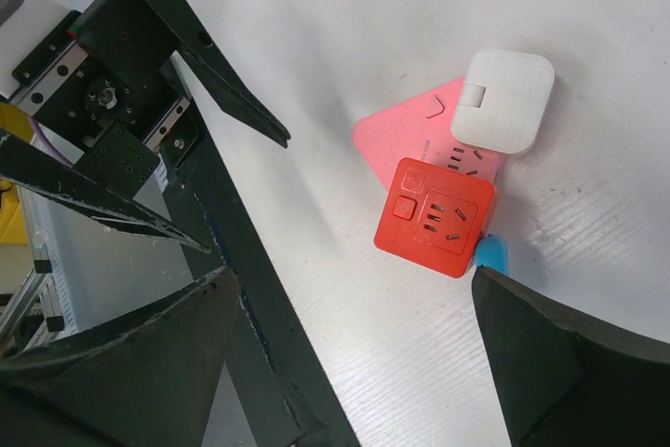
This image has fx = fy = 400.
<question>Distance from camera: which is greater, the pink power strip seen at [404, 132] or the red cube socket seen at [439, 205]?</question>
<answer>The pink power strip</answer>
